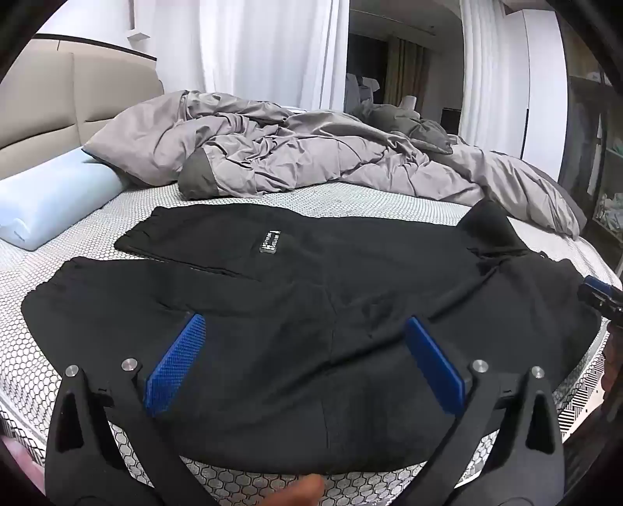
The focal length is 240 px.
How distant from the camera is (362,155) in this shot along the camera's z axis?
2.422 ft

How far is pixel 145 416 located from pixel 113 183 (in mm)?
824

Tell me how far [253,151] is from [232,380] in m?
0.683

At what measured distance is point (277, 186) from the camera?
0.641m

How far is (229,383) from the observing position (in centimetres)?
16.3

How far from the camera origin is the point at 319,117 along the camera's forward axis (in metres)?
0.791

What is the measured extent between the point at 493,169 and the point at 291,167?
2.217ft

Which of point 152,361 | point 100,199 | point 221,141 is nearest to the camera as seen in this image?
point 152,361

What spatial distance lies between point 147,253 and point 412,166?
0.744 m

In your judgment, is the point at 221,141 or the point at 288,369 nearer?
the point at 288,369

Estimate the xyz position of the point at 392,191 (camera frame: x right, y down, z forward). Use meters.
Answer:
(0.262, -0.170, 0.675)

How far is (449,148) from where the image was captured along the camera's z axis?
0.683 metres

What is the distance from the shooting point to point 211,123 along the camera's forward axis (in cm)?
74.0

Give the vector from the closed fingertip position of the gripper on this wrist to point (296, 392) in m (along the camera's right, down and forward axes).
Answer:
(-0.006, 0.076, 0.031)

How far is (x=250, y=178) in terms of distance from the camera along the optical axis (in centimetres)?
61.7

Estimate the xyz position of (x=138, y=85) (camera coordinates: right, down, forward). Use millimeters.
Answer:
(-1087, -1068, 1017)

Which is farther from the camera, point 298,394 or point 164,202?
point 164,202

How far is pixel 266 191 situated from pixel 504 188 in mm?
761

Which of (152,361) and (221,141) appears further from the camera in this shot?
(221,141)

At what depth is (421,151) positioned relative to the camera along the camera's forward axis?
74.7cm

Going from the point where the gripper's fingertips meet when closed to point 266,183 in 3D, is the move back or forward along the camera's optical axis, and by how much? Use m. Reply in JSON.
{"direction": "forward", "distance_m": 0.500}

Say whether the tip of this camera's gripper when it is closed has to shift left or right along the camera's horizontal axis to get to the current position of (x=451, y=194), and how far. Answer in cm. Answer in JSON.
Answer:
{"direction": "right", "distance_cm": 45.9}

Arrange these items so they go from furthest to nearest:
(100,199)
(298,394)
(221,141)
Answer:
(221,141) → (100,199) → (298,394)

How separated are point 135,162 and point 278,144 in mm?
487

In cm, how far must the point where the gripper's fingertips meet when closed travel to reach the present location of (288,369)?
8.0

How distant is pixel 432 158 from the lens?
73.5cm

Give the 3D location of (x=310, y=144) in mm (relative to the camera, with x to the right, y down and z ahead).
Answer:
(19, -329, 717)
